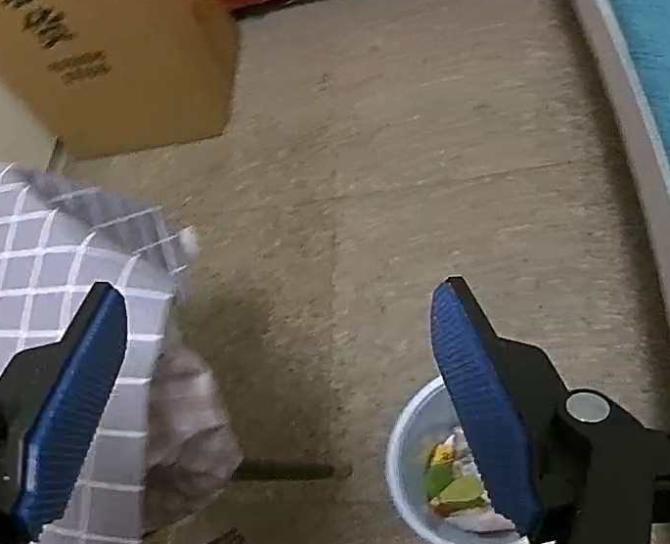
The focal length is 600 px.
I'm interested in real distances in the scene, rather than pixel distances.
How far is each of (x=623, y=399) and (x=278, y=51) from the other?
1.12 metres

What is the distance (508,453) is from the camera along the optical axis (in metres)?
0.08

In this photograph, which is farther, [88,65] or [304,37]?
[304,37]

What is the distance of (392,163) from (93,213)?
2.442ft

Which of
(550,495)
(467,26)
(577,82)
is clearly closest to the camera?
(550,495)

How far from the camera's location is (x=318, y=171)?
1.25 m

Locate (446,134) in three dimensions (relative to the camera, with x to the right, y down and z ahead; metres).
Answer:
(0.231, -0.275, 1.201)

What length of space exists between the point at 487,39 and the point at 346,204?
51.0 cm

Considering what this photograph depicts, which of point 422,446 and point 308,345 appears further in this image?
point 308,345

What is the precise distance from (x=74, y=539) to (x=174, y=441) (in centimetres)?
10.6

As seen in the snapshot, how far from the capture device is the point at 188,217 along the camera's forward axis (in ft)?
4.23

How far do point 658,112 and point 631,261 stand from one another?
0.41 metres

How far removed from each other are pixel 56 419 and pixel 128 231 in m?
0.58

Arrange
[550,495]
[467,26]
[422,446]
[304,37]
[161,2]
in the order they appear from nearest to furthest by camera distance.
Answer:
[550,495] → [422,446] → [161,2] → [467,26] → [304,37]

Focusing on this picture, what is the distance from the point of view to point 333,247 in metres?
1.17

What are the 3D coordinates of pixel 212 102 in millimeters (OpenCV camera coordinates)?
(-275, -379, 1299)

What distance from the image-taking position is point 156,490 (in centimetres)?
45.9

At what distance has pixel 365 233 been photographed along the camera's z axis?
3.812 feet

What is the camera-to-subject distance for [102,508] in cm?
32.0

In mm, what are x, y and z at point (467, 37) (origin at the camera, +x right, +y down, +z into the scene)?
(312, -524, 1286)

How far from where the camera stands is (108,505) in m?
0.32

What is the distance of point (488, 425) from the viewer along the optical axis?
0.09 metres

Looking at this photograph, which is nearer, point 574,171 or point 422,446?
point 422,446
